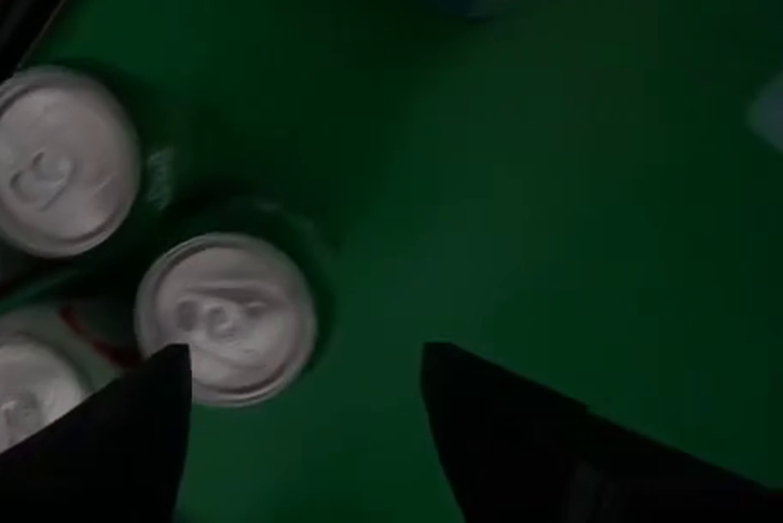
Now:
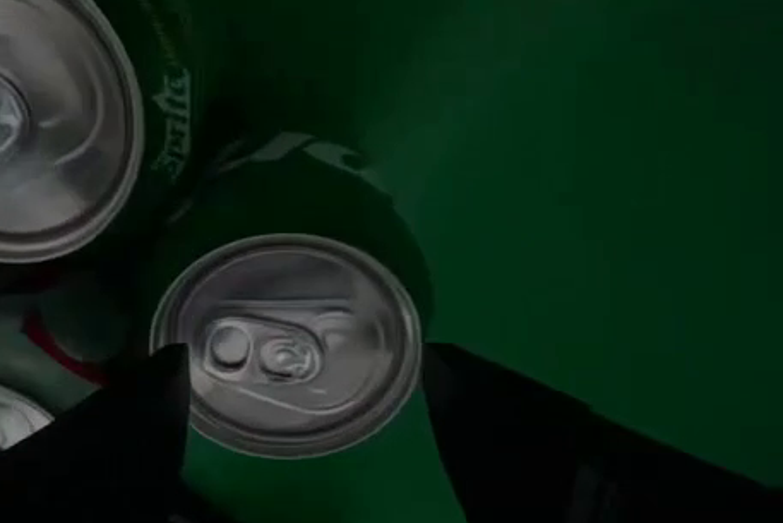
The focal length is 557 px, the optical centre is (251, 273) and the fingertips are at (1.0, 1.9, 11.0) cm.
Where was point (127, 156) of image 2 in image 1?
[129, 191]
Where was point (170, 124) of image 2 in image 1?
[157, 176]
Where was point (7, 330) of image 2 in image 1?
[51, 314]
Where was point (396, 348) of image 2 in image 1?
[297, 316]
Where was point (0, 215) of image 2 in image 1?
[53, 225]
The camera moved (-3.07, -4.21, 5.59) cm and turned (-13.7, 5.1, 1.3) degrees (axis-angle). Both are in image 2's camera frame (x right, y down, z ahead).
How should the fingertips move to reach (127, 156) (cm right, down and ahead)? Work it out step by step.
Match in image 1: (129, 191)
Lens distortion: small
Without the rotation = (129, 191) rotated by (13.7, -5.1, -1.3) degrees = (62, 47)
Shift in y = 47 − 156 = -109 px
Pixels from centre = 47 − 273 = -226 px
Depth = (focal length × move down − pixels from centre × move ahead) ÷ shift = (557 × (-4.21) − (-226) × 5.59) ÷ (-109) = (-2344.97 − (-1263.34)) ÷ (-109) = -1081.63 ÷ (-109) = 9.9 cm
Right of the camera = (x − centre x) × depth ÷ focal length = (127 − 251) × 9.9 ÷ 557 = -2.2 cm
Down from the camera = (y − centre y) × depth ÷ focal length = (156 − 273) × 9.9 ÷ 557 = -2.1 cm
Offset = (right, down, depth) − fingertips = (-2.2, -2.1, 9.9) − (1.0, 1.9, 11.0) = (-3.2, -4.0, -1.1) cm
Would the fingertips close on that exact spot? no
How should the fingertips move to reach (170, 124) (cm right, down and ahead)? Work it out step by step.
Match in image 1: (157, 176)
Lens distortion: small
Without the rotation = (157, 176) rotated by (13.7, -5.1, -1.3) degrees = (92, 29)
Shift in y = 29 − 124 = -95 px
Pixels from centre = 29 − 273 = -244 px
Depth = (focal length × move down − pixels from centre × move ahead) ÷ shift = (557 × (-4.21) − (-244) × 5.59) ÷ (-95) = (-2344.97 − (-1363.96)) ÷ (-95) = -981.01 ÷ (-95) = 10.3 cm
Right of the camera = (x − centre x) × depth ÷ focal length = (170 − 251) × 10.3 ÷ 557 = -1.5 cm
Down from the camera = (y − centre y) × depth ÷ focal length = (124 − 273) × 10.3 ÷ 557 = -2.8 cm
Offset = (right, down, depth) − fingertips = (-1.5, -2.8, 10.3) − (1.0, 1.9, 11.0) = (-2.5, -4.7, -0.7) cm
Would the fingertips close on that exact spot? no
